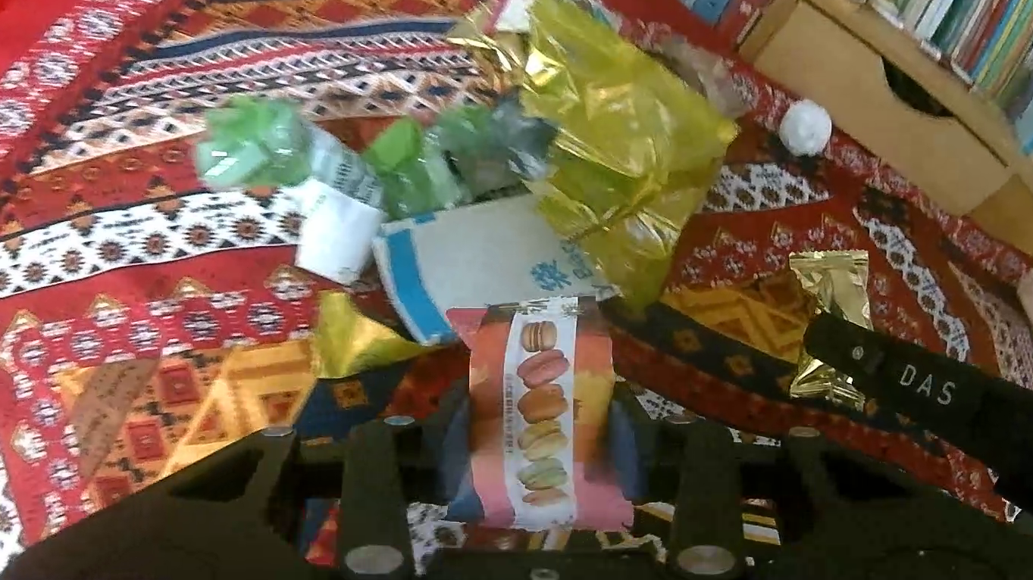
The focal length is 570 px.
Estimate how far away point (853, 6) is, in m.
0.335
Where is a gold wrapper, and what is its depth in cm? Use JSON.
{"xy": [351, 344], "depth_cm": 20.8}
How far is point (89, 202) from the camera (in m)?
0.210
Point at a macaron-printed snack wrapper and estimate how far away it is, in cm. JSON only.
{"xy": [540, 378], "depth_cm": 12.8}
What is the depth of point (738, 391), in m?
0.267
